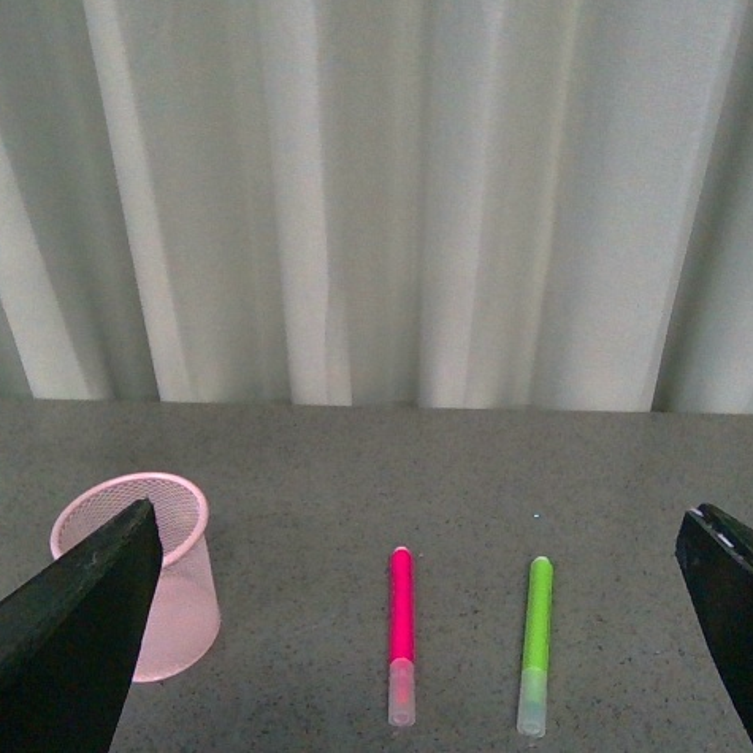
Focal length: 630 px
Relative to the pink cup at (183,626), is the gripper on the right or the left in this photo?
Right

is the claw on the right of the green marker at (531,722)?
No

Answer right or left: where is the pink cup at (183,626) relative to the pink pen at (400,657) in the photo?
Left

gripper needs to close in on the pink pen at (400,657) — up or down in the frame?
Down

